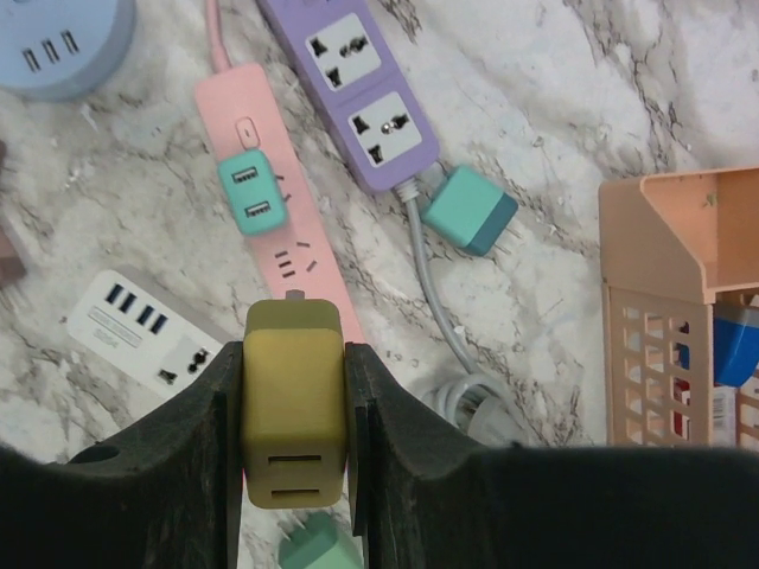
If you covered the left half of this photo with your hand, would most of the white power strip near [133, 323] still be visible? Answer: no
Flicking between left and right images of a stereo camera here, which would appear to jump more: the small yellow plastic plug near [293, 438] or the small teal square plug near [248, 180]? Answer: the small yellow plastic plug
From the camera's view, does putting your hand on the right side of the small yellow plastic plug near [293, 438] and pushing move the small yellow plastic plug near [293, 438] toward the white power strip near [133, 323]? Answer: yes
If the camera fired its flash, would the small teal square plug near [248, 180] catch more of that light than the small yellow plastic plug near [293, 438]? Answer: no
